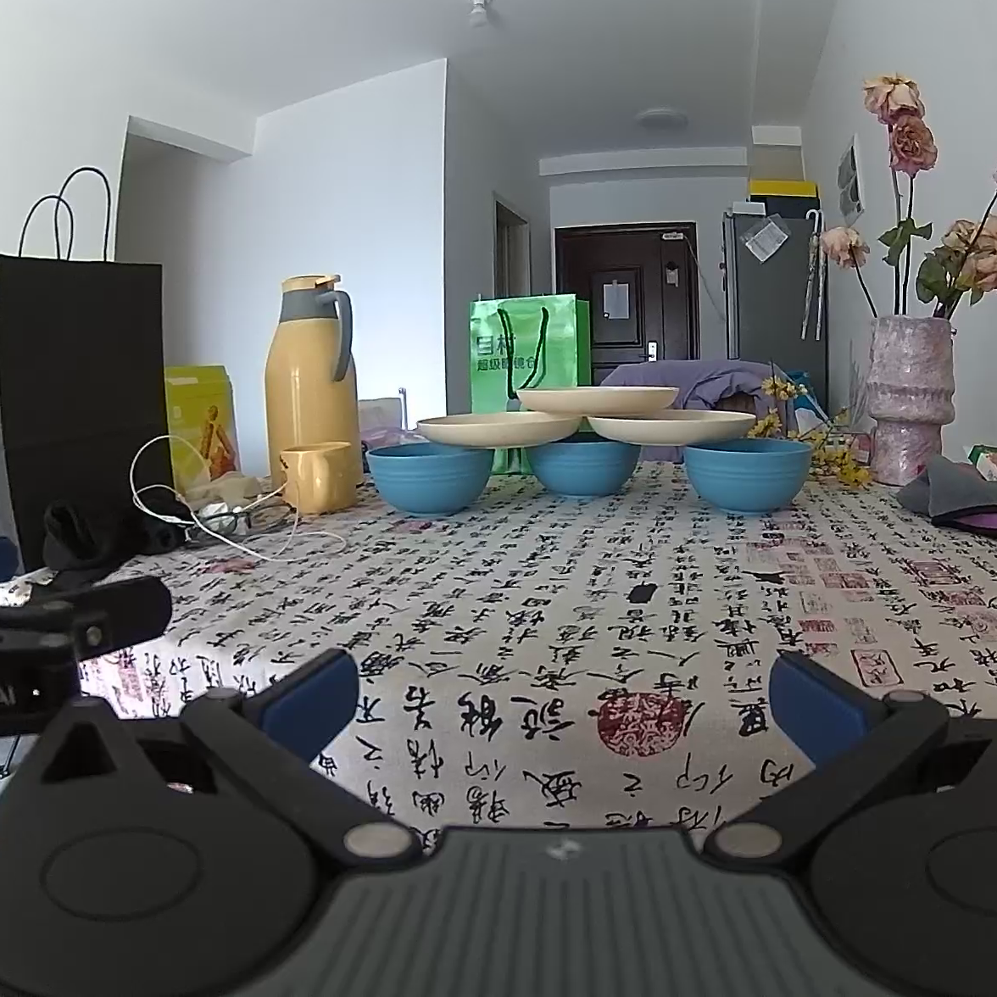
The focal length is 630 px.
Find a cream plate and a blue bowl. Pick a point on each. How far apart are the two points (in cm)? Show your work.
Cream plate: pixel (496, 428), depth ≈ 63.8 cm
Blue bowl: pixel (741, 474), depth ≈ 61.0 cm
Difference in the image plane ≈ 24.9 cm
Depth difference = 63.8 - 61.0 = 2.8 cm
Total distance = √(difference in the image plane² + depth difference²) = √(24.9² + 2.8²) = 25.1 cm
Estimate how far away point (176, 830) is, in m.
0.049
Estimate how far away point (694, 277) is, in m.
4.856
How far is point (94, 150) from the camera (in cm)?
198.3
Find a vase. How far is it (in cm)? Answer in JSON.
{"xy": [910, 382], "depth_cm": 74.7}
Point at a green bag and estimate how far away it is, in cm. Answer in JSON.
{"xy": [524, 340], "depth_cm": 90.7}
